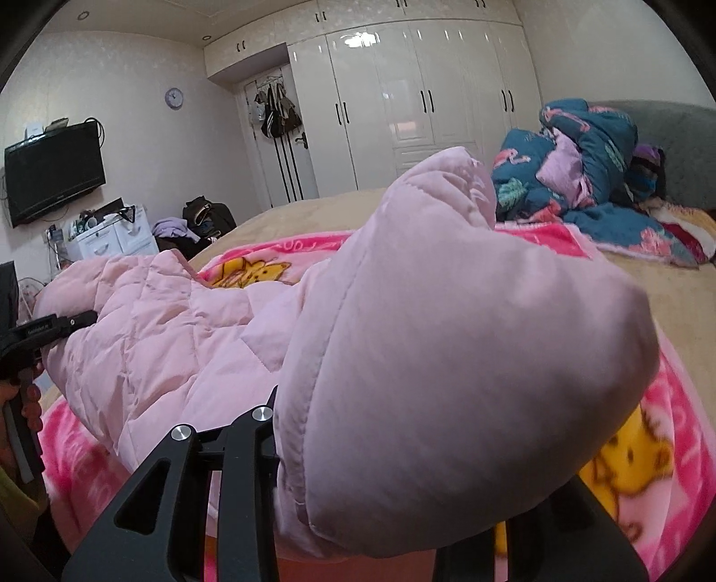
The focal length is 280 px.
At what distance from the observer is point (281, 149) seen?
2.846m

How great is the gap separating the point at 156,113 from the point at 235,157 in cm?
126.8

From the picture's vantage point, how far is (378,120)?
2129mm

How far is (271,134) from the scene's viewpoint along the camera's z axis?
2.679 meters

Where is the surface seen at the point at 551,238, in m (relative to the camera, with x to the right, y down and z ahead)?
(0.460, -0.132, 0.517)

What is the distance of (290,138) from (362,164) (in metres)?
1.053

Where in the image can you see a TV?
[54, 170]

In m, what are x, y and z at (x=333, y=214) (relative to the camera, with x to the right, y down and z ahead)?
(-0.097, -0.334, 1.120)

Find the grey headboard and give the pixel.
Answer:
[671,130]

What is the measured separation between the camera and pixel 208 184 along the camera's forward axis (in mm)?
2335

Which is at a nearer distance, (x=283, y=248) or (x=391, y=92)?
(x=283, y=248)

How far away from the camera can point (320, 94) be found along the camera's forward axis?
206.5 cm

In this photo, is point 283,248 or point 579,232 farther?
point 283,248

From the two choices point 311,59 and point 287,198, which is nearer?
point 311,59

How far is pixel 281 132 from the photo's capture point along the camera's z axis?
265.2 cm

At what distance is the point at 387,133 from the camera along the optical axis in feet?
7.176

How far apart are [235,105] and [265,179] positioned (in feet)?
3.672

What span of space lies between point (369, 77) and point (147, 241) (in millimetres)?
2253

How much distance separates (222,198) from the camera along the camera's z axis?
255.8 centimetres
